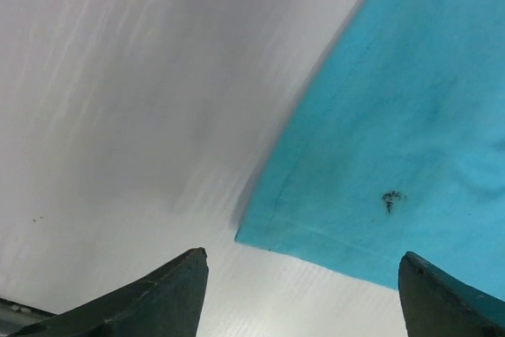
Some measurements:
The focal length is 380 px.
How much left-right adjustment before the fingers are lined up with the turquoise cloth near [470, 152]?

0.086 metres right

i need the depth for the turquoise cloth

0.190 metres

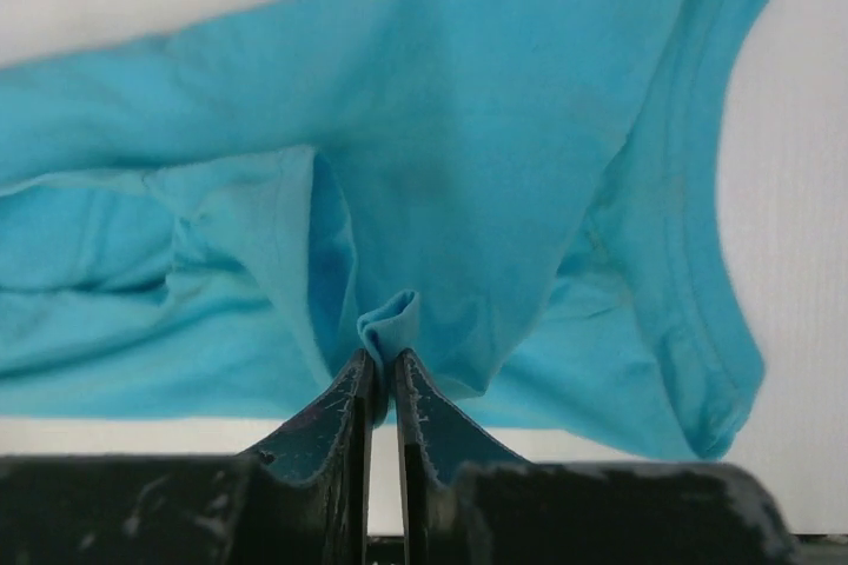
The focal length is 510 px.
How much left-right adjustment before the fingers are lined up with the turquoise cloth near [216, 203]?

0.078 metres left

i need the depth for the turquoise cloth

0.229 metres

